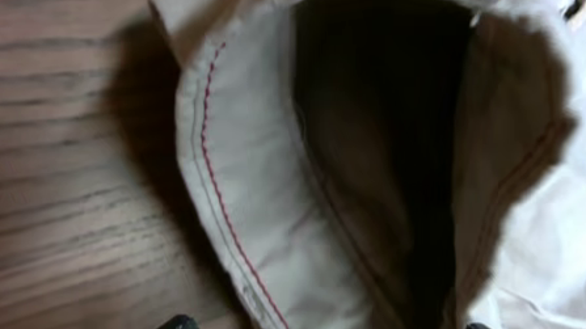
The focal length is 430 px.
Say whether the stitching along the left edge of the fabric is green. No, the stitching there is red.
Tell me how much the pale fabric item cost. I can't tell its price from the photo.
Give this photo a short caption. Pale fabric with red stitching on wood
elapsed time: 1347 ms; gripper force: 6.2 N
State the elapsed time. The elapsed time is 1347 ms.
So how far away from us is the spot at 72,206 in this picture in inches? 5.2 inches
